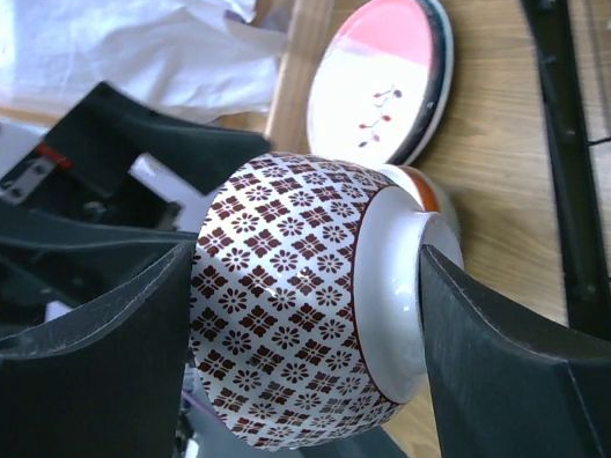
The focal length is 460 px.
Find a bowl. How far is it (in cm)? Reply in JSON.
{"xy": [291, 319], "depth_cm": 12.7}
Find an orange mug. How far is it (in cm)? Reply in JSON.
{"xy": [426, 187], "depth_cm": 35.9}
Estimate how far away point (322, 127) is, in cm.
55.3
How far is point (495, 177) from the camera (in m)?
0.389
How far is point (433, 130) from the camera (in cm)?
42.4
